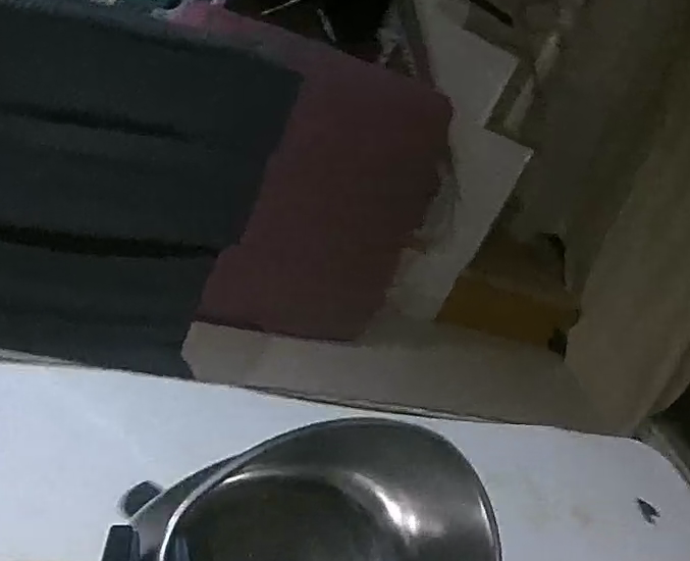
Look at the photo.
Q: Can you tell how far the maroon chair at (335, 174) is from the camera?
A: about 1.71 metres
Q: What's the depth to the shiny steel bowl at (352, 505)?
A: about 0.20 metres
Q: How far does the point at (297, 361) lie from the point of view of this shot?
A: about 1.80 metres
Q: Determine the distance from the shiny steel bowl at (352, 505) to the maroon chair at (335, 174).
A: about 1.54 metres
Q: Determine whether the point at (674, 80) or the point at (24, 315) is closer to the camera.
A: the point at (24, 315)
Q: Which lies at a shorter distance from the camera: the point at (83, 205) or the point at (510, 247)?
A: the point at (83, 205)
Q: Looking at this photo, what's the depth of the point at (619, 302)?
A: about 2.51 metres
Q: Find the distance between the point at (580, 153) and the camera.
A: about 2.45 metres
